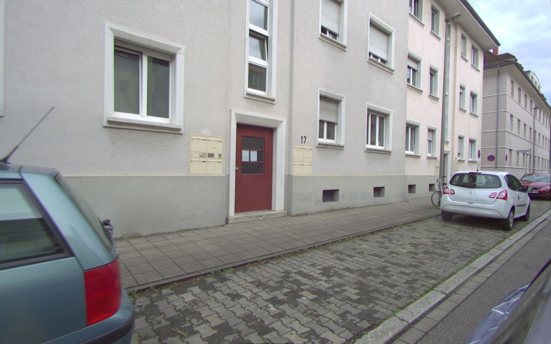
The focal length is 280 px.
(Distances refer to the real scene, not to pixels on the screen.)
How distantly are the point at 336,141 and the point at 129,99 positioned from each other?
6.21m

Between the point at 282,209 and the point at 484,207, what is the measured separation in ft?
17.0

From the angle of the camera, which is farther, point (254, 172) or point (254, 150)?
point (254, 172)

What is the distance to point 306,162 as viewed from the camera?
26.5 ft

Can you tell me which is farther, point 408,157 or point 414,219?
point 408,157

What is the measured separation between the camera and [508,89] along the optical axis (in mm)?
24103

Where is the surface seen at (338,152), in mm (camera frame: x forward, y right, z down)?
(9015, 2116, -486)

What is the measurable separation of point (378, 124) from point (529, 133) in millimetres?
30419

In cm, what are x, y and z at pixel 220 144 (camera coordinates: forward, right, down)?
(626, -113, -51)

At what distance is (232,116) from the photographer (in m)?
6.57

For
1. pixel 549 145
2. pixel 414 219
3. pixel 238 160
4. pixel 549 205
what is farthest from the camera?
pixel 549 145

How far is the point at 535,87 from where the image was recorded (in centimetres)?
2981

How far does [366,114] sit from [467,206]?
4.11 metres

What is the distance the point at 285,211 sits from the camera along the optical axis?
7.56 meters

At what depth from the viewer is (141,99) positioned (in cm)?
542

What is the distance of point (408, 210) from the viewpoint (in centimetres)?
940

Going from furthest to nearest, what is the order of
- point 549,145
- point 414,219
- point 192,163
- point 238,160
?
1. point 549,145
2. point 414,219
3. point 238,160
4. point 192,163

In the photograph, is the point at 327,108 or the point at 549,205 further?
the point at 549,205

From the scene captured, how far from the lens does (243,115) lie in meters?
6.71

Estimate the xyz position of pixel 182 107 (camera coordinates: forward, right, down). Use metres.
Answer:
(5.67, -1.77, -1.18)

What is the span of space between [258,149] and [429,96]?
10.5 m

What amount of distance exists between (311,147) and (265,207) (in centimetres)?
218

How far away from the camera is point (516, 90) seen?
1023 inches
